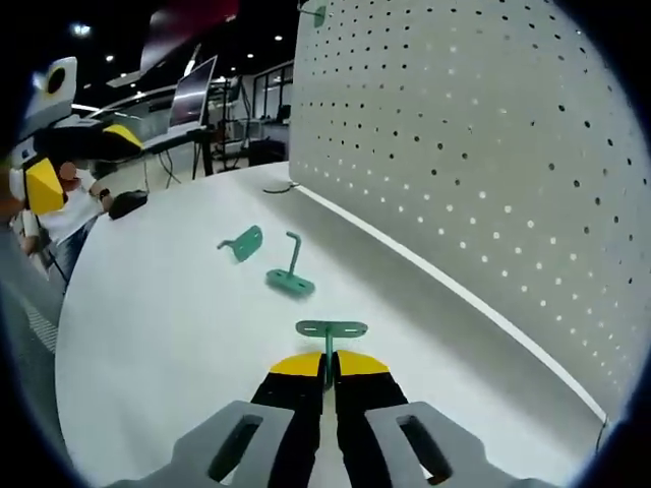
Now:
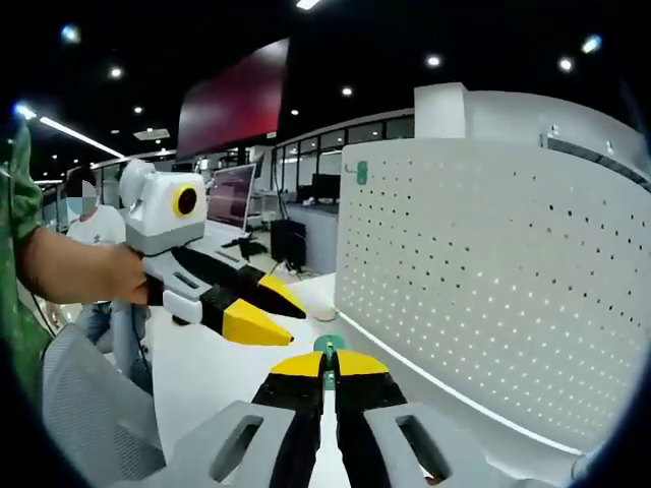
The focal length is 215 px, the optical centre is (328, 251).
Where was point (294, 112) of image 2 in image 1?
[277, 38]
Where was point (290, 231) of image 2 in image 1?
[268, 150]
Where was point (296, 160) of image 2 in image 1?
[279, 87]
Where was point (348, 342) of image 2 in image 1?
[301, 213]
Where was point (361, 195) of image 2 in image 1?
[319, 38]
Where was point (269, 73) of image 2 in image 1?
out of view
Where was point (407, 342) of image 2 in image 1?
[380, 201]
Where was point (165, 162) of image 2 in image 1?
[141, 103]
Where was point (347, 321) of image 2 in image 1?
[303, 193]
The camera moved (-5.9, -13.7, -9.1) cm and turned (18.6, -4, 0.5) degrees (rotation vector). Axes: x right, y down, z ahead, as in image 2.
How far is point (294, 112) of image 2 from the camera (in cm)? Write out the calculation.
Match in image 1: (277, 38)
Lens distortion: too large to triangulate
Depth by eye: about 396.7 cm
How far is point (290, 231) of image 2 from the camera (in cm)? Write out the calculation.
Match in image 1: (268, 150)
Lens distortion: too large to triangulate
Depth by eye: about 259.1 cm
